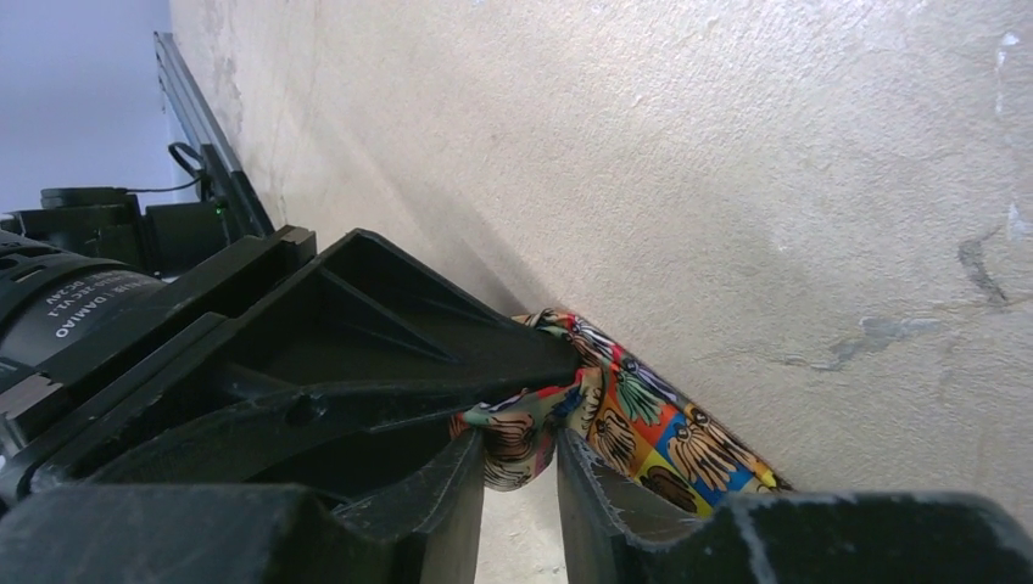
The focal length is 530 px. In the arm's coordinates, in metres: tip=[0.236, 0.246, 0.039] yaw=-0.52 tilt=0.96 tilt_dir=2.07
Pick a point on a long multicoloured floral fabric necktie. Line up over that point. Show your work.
Long multicoloured floral fabric necktie: pixel (658, 438)
Spot straight below the gripper: (598, 394)
Error right in the image: about 0.027 m
Error up in the image: about -0.001 m
Image right, in the arm's axes = (cos(yaw), sin(yaw)) = (cos(-0.52), sin(-0.52)) = (0.868, -0.497)
Image up, in the arm's axes = (-sin(yaw), cos(yaw)) = (0.497, 0.868)
Move = error right * image right + error up * image up = 0.027 * (0.868, -0.497) + (-0.001) * (0.497, 0.868) = (0.023, -0.014) m
New position = tip + move = (0.236, 0.246) + (0.023, -0.014) = (0.259, 0.232) m
Length of the move = sqrt(0.023^2 + (-0.014)^2) = 0.027 m
Lined up already (within 0.02 m)? 0.027 >= 0.02, so no
